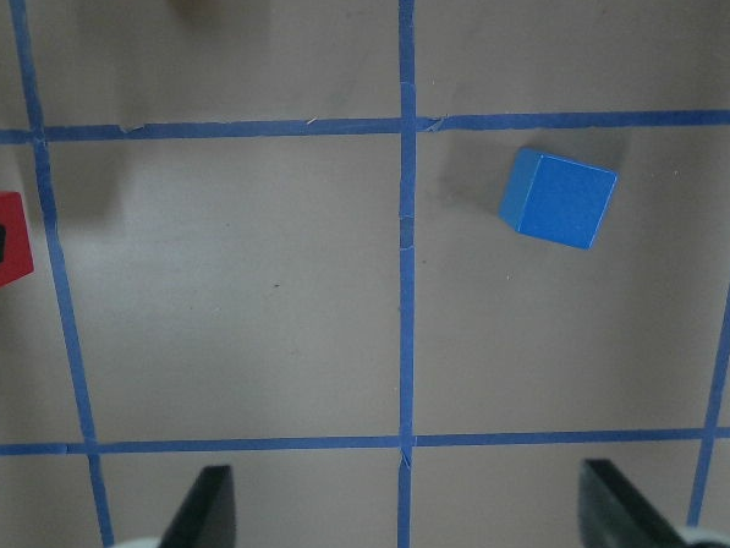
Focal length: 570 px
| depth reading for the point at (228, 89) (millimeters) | 367 |
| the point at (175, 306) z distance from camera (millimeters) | 410 |
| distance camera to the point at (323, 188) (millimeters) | 387 |
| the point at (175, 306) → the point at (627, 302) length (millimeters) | 327 |
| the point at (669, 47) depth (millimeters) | 363 |
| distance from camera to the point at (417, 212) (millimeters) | 392 |
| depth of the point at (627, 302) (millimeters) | 413 |
